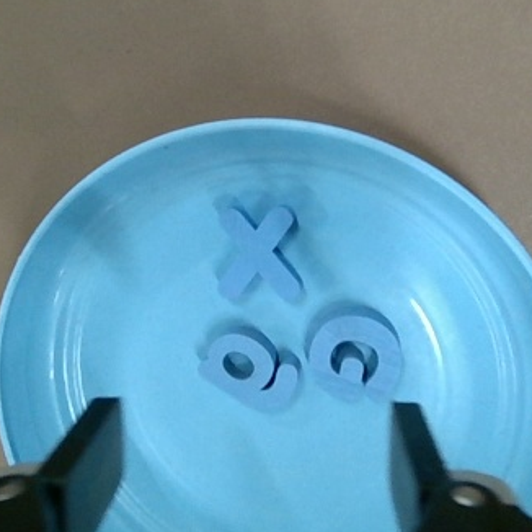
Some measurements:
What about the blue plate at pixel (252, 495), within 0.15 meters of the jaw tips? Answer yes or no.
Yes.
